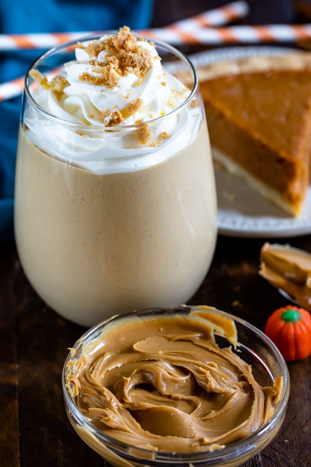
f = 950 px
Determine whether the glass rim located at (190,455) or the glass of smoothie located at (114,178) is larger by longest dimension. glass of smoothie
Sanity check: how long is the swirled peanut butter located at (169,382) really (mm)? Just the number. 89
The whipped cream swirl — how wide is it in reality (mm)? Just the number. 72
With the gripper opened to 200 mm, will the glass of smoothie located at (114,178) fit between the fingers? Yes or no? Yes
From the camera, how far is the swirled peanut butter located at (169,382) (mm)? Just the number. 397
